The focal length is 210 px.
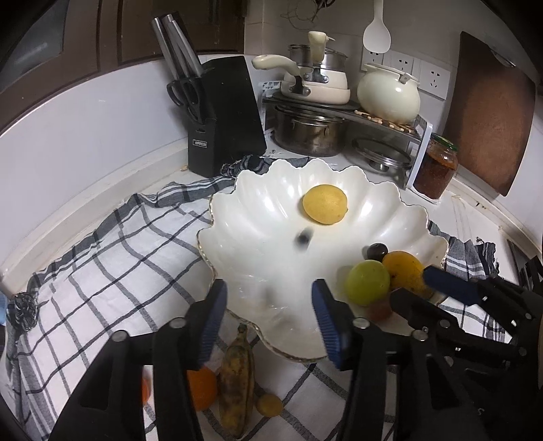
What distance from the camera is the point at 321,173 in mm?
307

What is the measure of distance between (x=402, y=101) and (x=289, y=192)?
335 millimetres

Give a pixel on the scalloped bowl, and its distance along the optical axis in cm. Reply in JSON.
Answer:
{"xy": [390, 204], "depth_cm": 27.3}

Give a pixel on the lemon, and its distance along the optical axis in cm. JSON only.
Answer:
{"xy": [325, 204], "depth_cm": 26.0}

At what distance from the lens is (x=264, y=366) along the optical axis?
0.16m

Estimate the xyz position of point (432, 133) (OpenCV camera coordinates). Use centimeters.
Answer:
(36.6, -21.8, 32.4)

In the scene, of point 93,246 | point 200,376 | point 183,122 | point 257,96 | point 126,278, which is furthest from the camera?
point 257,96

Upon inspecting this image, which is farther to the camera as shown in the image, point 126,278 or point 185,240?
point 185,240

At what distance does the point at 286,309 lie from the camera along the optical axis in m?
0.20

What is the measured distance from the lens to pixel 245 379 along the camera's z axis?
135 mm

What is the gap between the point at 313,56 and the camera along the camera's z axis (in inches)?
12.14

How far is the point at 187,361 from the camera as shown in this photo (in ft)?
0.20

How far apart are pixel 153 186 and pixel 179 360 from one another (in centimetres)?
39.5

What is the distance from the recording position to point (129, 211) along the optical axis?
0.30m

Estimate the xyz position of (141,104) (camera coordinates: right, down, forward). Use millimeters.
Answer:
(-235, -232, 280)

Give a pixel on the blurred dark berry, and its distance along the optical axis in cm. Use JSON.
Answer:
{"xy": [303, 237], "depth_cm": 27.5}

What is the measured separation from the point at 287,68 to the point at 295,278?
377 mm

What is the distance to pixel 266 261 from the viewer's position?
0.24m

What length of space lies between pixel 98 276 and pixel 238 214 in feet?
0.72

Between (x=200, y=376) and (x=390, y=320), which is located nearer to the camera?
(x=200, y=376)
